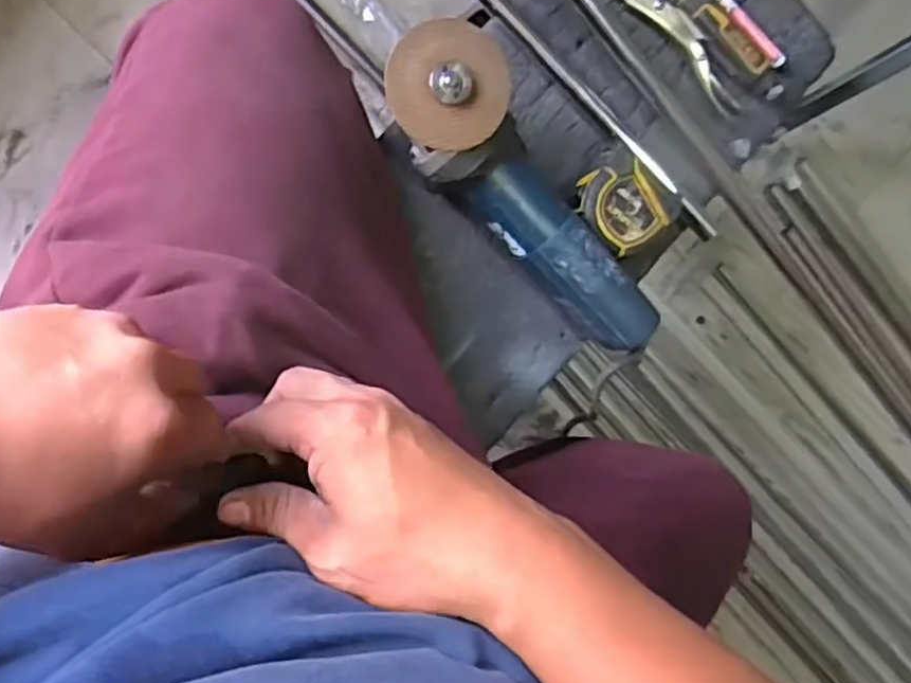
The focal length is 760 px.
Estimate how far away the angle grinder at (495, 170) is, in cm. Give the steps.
Edge pixels: (426, 21), (623, 353)
Actual size ≈ 30.5 cm
Apparent size = sqrt((623 - 426)^2 + (353 - 21)^2) = 386 px
Depth = focal length * actual size / apparent size = 760 * 30.5 / 386 = 60.1 cm
